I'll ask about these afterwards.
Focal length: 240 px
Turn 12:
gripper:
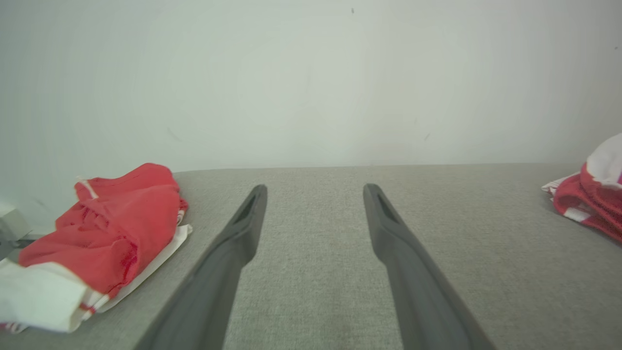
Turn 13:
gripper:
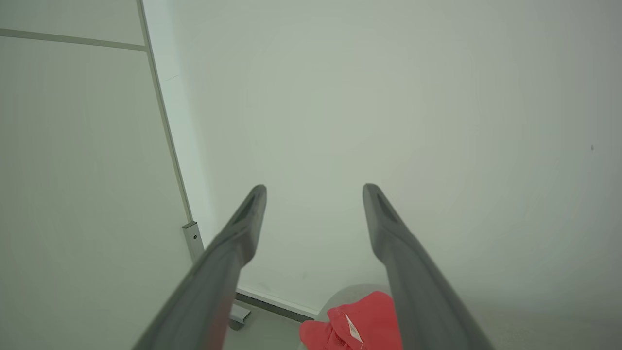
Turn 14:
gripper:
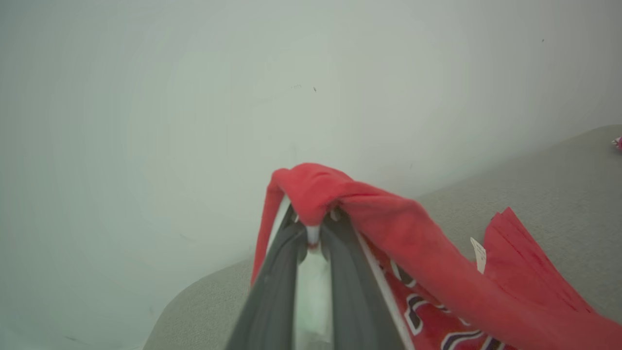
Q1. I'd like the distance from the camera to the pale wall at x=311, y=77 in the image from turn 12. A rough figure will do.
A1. About 48 centimetres

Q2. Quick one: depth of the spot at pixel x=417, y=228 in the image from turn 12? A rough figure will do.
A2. About 24 centimetres

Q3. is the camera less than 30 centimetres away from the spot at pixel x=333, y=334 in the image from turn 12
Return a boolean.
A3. True

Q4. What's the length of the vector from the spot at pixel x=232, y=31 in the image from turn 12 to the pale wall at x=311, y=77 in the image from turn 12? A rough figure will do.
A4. About 17 centimetres

